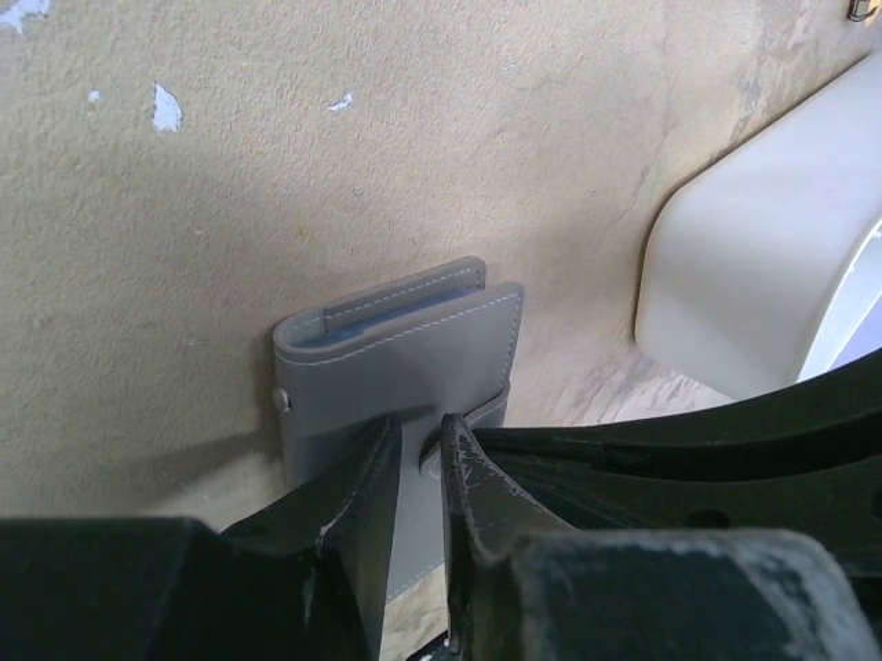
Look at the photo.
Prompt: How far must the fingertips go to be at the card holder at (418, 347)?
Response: 23 mm

